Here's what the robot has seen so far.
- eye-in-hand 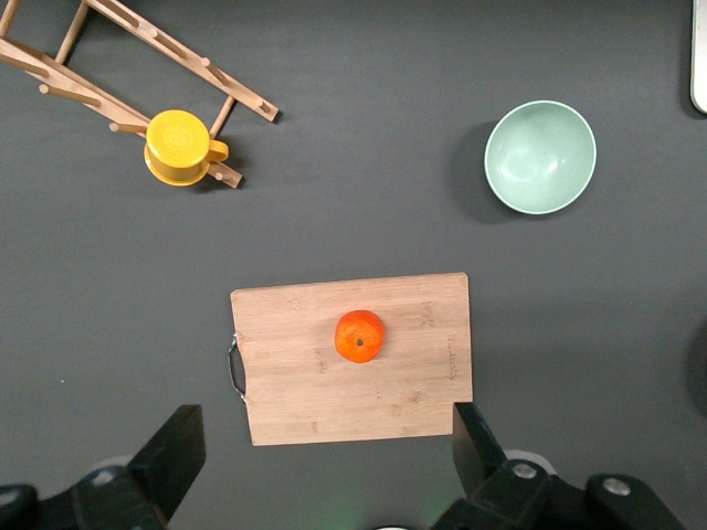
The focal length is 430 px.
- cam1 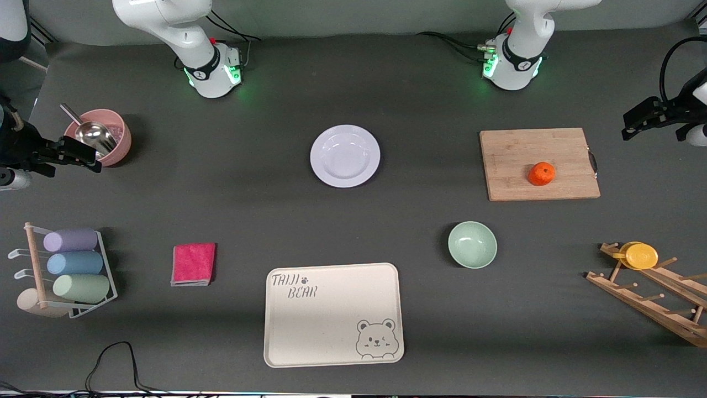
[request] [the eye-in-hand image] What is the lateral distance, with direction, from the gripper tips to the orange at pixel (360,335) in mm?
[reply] Right 14 mm
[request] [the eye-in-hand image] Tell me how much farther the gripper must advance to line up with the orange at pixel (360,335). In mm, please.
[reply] Roughly 380 mm
